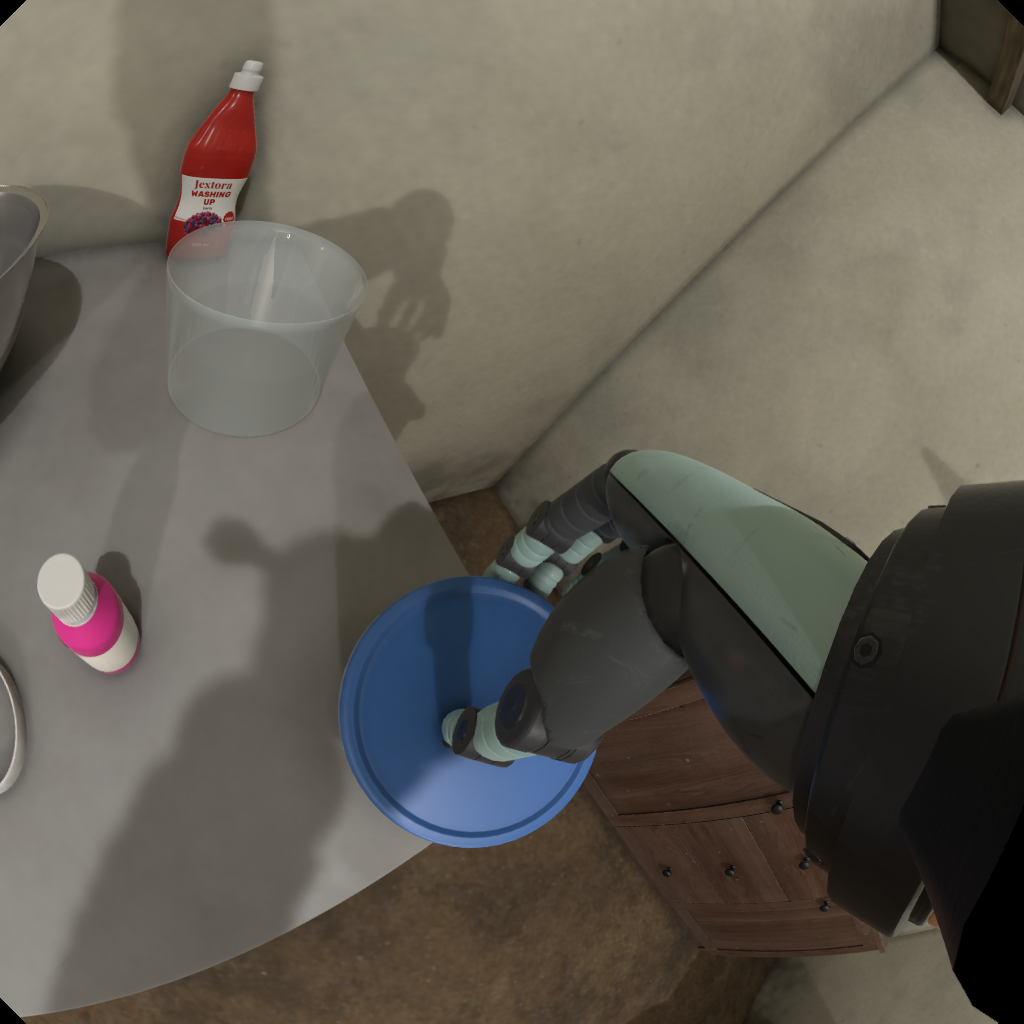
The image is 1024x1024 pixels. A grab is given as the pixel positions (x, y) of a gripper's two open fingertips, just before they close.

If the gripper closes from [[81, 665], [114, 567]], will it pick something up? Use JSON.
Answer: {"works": true}

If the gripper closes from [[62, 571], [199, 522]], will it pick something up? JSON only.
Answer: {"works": false, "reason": "slips"}

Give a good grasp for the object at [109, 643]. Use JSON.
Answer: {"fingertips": [[56, 549], [123, 678]]}

